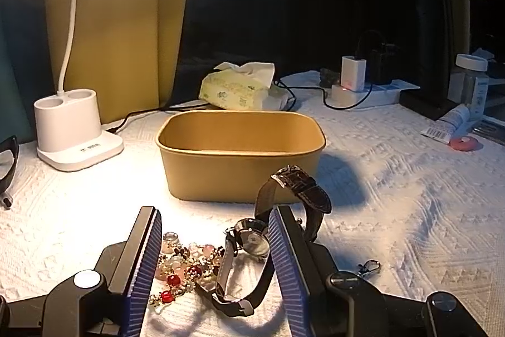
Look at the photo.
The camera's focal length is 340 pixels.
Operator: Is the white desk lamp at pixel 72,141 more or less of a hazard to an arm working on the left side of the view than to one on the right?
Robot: More.
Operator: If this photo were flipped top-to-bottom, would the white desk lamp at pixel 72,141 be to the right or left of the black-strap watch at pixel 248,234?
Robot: Left.
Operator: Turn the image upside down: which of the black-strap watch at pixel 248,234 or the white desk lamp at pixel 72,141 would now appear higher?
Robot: The black-strap watch.
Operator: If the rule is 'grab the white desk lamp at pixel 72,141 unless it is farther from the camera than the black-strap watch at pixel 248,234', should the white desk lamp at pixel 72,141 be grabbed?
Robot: No.
